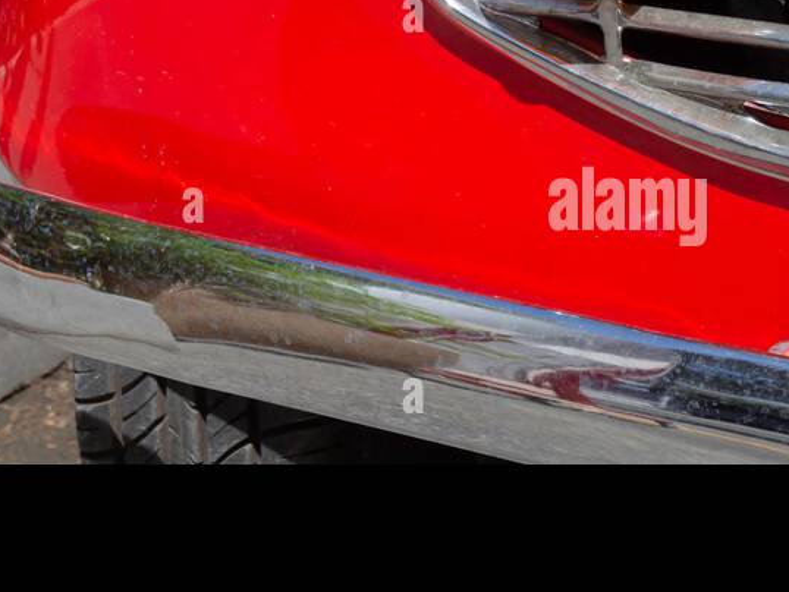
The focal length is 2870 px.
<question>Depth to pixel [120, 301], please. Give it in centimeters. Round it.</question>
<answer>118 cm</answer>
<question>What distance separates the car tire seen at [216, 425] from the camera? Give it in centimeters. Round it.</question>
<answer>133 cm</answer>
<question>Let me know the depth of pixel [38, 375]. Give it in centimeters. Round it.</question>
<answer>190 cm</answer>
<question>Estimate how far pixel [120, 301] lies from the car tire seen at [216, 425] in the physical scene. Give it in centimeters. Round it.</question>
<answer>17 cm</answer>
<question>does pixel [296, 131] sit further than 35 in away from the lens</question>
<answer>Yes</answer>
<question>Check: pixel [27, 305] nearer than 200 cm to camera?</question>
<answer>Yes</answer>
